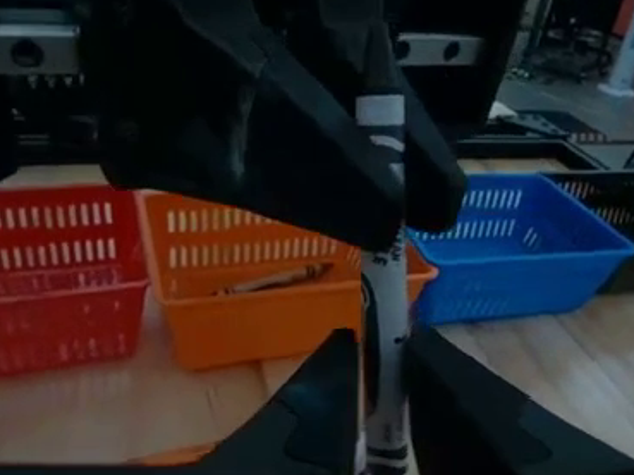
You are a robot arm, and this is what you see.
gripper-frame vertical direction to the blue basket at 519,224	Down.
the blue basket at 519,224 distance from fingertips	15.0 inches.
